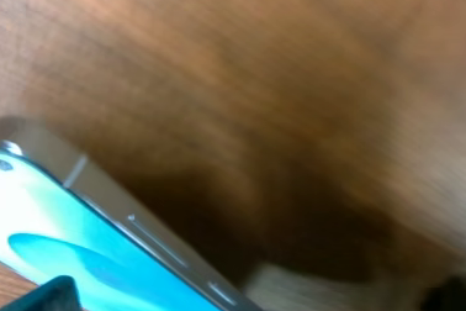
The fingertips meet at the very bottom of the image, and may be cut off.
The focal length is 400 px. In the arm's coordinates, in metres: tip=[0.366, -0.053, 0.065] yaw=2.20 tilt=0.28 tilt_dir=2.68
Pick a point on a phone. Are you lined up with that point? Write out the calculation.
Phone: pixel (53, 246)
Going straight down, the gripper lands at: (217, 183)
Gap right in the image ≈ -0.046 m
Gap up in the image ≈ 0.013 m, ignoring height (the point only appears below the landing spot because of the viewpoint)
Image right, in the arm's axes = (cos(yaw), sin(yaw)) = (cos(2.20), sin(2.20)) = (-0.589, 0.808)
Image up, in the arm's axes = (-sin(yaw), cos(yaw)) = (-0.808, -0.589)
Move = gap right × image right + gap up × image up = -0.046 × (-0.589, 0.808) + 0.013 × (-0.808, -0.589) = (0.017, -0.045) m
Target = tip + move = (0.366, -0.053) + (0.017, -0.045) = (0.383, -0.098) m
Distance to move = √(0.017² + (-0.045)²) = 0.048 m
Lined up (within 0.02 m)? 0.048 ≥ 0.02, so no
